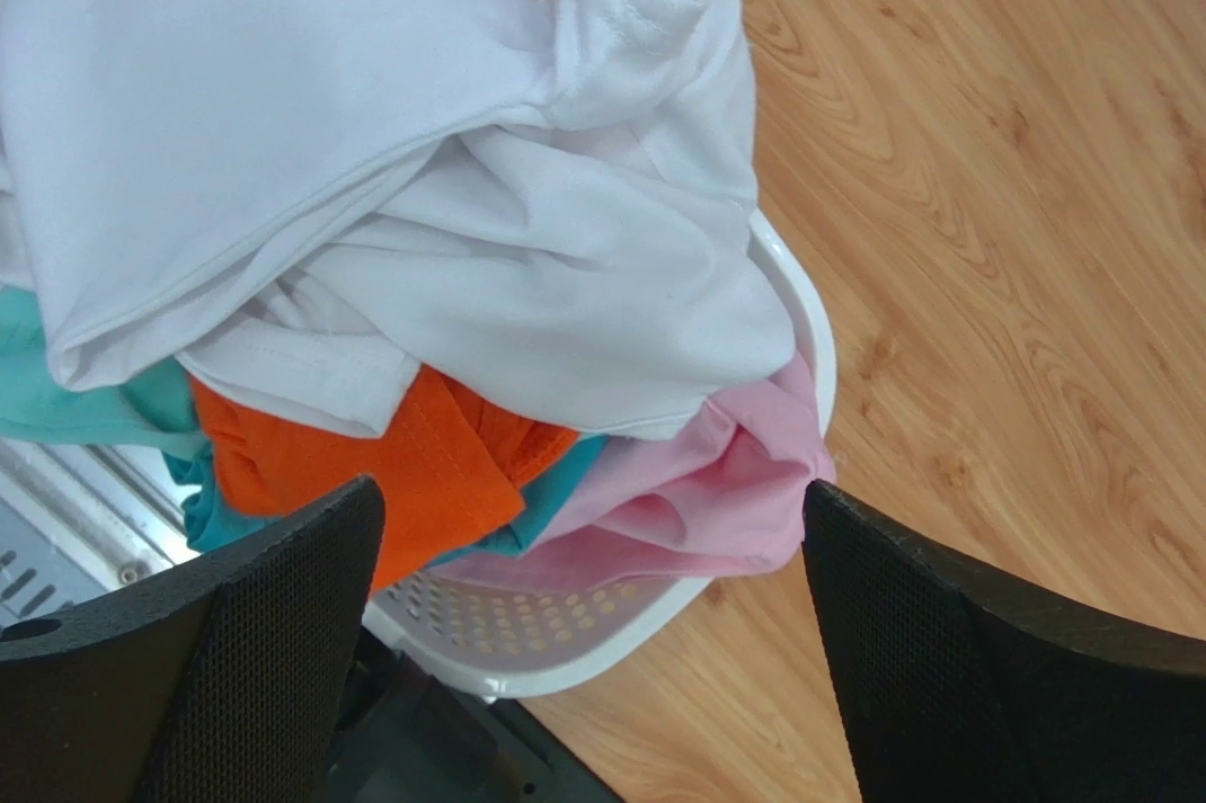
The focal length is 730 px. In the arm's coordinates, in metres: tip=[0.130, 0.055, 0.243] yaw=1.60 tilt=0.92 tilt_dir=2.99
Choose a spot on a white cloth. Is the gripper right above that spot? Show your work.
White cloth: pixel (452, 157)
Where the gripper would land: (516, 463)
Gap right in the image ≈ -0.028 m
Gap up in the image ≈ 0.086 m
Image right, in the arm's axes = (cos(yaw), sin(yaw)) = (cos(1.60), sin(1.60)) = (-0.029, 1.000)
Image up, in the arm's axes = (-sin(yaw), cos(yaw)) = (-1.000, -0.029)
Move = gap right × image right + gap up × image up = -0.028 × (-0.029, 1.000) + 0.086 × (-1.000, -0.029) = (-0.085, -0.030) m
Target = tip + move = (0.130, 0.055) + (-0.085, -0.030) = (0.045, 0.025) m
Length of the move = √((-0.085)² + (-0.030)²) = 0.090 m
Lined up (within 0.02 m)? 0.090 ≥ 0.02, so no
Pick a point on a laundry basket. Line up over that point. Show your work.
Laundry basket: pixel (507, 643)
Where the gripper would land: (516, 463)
Gap right in the image ≈ 0.004 m
Gap up in the image ≈ -0.083 m
Image right, in the arm's axes = (cos(yaw), sin(yaw)) = (cos(1.60), sin(1.60)) = (-0.029, 1.000)
Image up, in the arm's axes = (-sin(yaw), cos(yaw)) = (-1.000, -0.029)
Move = gap right × image right + gap up × image up = 0.004 × (-0.029, 1.000) + (-0.083) × (-1.000, -0.029) = (0.083, 0.006) m
Target = tip + move = (0.130, 0.055) + (0.083, 0.006) = (0.213, 0.061) m
Length of the move = √(0.083² + 0.006²) = 0.083 m
Already lined up (within 0.02 m)? 0.083 ≥ 0.02, so no
